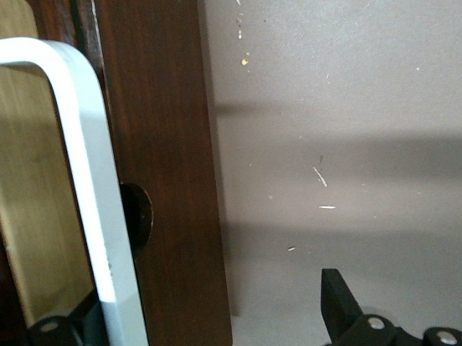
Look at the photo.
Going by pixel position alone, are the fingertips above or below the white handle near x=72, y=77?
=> below
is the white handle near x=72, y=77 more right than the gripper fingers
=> no
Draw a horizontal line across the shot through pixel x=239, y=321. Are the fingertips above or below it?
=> above
